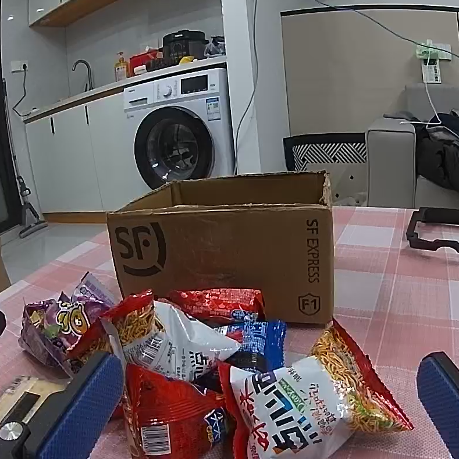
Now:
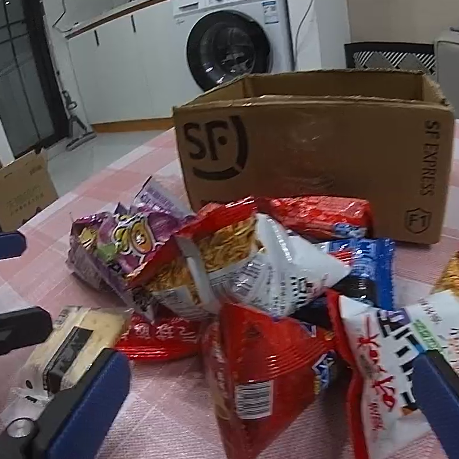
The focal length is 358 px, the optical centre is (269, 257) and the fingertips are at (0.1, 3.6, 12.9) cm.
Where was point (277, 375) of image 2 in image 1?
[171, 421]
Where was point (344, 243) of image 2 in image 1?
[239, 326]
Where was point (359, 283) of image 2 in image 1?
[251, 357]
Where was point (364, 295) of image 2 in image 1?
[254, 366]
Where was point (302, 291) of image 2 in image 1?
[198, 363]
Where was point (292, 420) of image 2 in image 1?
out of view
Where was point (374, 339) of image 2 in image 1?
[250, 396]
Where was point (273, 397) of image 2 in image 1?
[170, 439]
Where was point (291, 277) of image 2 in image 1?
[189, 352]
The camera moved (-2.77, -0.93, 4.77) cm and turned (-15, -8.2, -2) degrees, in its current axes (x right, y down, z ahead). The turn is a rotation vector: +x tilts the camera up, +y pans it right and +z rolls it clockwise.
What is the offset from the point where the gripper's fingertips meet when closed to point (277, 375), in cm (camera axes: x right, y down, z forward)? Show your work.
Same point in image 1: (171, 421)
Lens distortion: too large to triangulate
Depth by eye ≈ 12.5 cm
Right of the camera ≈ 0.3 cm
Down from the camera ≈ 4.3 cm
From the fingertips = (right, down, depth) - fingertips = (0.3, 4.3, 12.5) - (0.1, 3.6, 12.9) = (0.2, 0.7, -0.4) cm
Between the fingers? yes
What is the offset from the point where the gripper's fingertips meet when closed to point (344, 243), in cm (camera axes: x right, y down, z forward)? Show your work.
Same point in image 1: (239, 326)
Lens distortion: small
Without the rotation = (239, 326) rotated by (15, 8.2, 2) degrees = (290, 231)
Shift in x = 290 - 344 = -54 px
Pixels from centre = 290 - 269 = 21 px
Depth = (focal length × move right - pixels from centre × move ahead) / shift = (358 × (-2.77) - 21 × 4.77) / (-54) = (-991.66 - 100.17) / (-54) = -1091.83 / (-54) = 20.2 cm
Right of the camera = (x - centre x) × depth / focal length = (344 - 269) × 20.2 / 358 = 4.2 cm
Down from the camera = (y - centre y) × depth / focal length = (243 - 257) × 20.2 / 358 = -0.8 cm
From the fingertips = (right, down, depth) - fingertips = (4.2, -0.8, 20.2) - (0.1, 3.6, 12.9) = (4.1, -4.4, 7.3) cm
Between the fingers? no
